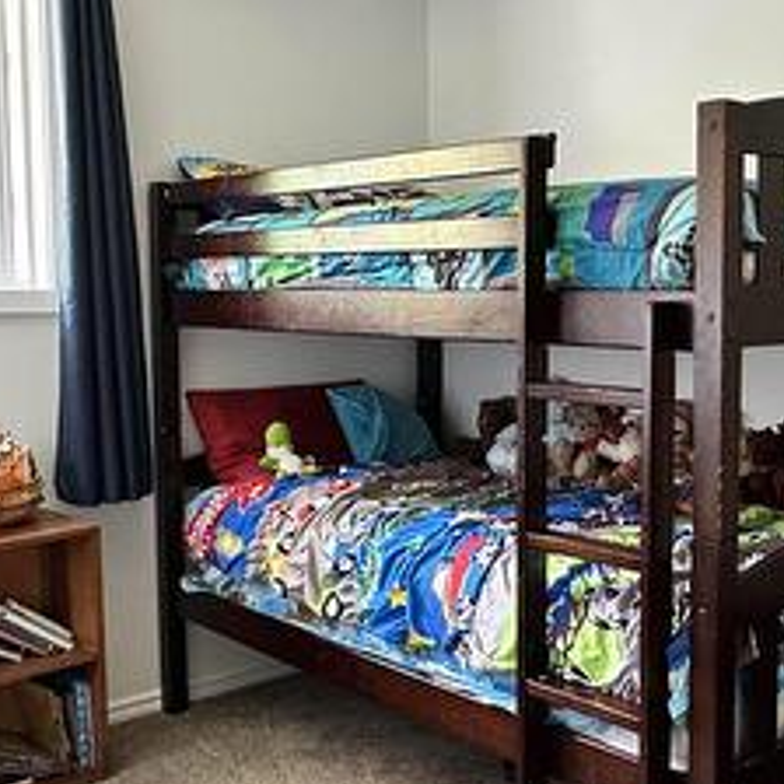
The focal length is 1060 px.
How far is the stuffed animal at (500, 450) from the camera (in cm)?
307.1
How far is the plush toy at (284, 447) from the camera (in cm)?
308.4
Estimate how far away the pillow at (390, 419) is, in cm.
331.8
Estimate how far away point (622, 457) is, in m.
2.787
